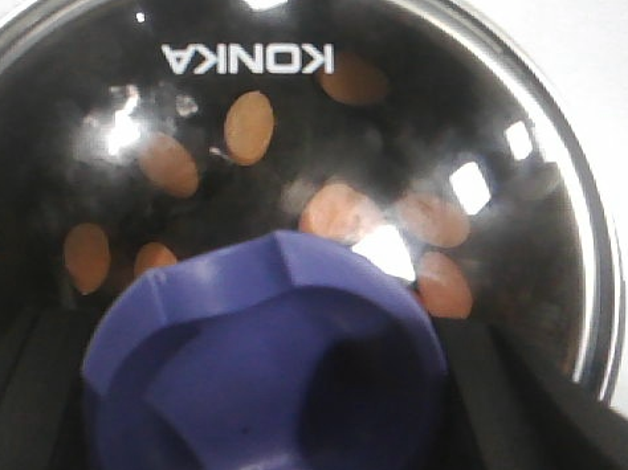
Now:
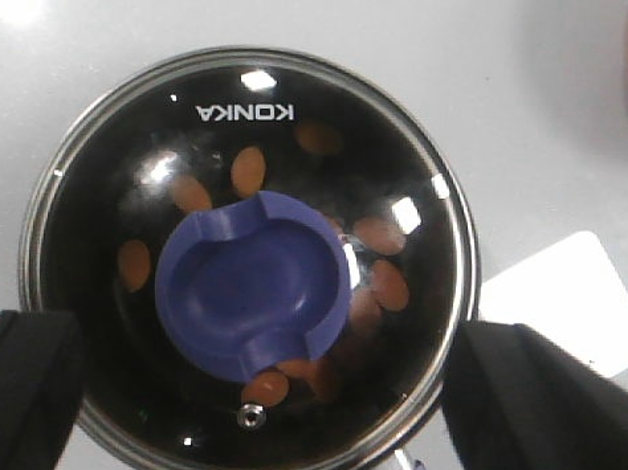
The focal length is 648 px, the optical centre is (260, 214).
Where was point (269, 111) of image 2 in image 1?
[291, 58]
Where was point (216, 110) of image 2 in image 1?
[198, 54]
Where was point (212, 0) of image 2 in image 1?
out of view
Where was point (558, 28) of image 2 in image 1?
out of view
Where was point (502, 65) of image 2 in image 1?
out of view
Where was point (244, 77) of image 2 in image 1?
out of view
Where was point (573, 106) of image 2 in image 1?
out of view
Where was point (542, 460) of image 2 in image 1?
on the gripper
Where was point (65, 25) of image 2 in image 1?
out of view
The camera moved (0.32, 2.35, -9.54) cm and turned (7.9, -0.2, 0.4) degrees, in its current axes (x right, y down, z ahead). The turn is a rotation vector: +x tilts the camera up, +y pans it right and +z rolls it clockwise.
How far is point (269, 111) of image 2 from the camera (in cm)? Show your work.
Same point in image 1: (291, 58)
Lens distortion: small
Without the rotation = (291, 58) rotated by (-7.9, 0.2, -0.4) degrees = (292, 150)
Parallax in y = 150 − 111 = 39 px
Pixels from centre = 150 − 214 = -64 px
Depth = (focal length × move down − pixels from centre × move ahead) ÷ parallax = (648 × 2.35 − (-64) × (-9.54)) ÷ 39 = (1522.8 − 610.56) ÷ 39 = 912.24 ÷ 39 = 23.4 cm
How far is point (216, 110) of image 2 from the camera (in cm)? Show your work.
Same point in image 1: (198, 54)
Lens distortion: small
Without the rotation = (198, 54) rotated by (-7.9, 0.2, -0.4) degrees = (201, 147)
Parallax in y = 147 − 110 = 37 px
Pixels from centre = 147 − 214 = -67 px
Depth = (focal length × move down − pixels from centre × move ahead) ÷ parallax = (648 × 2.35 − (-67) × (-9.54)) ÷ 37 = (1522.8 − 639.18) ÷ 37 = 883.62 ÷ 37 = 23.9 cm
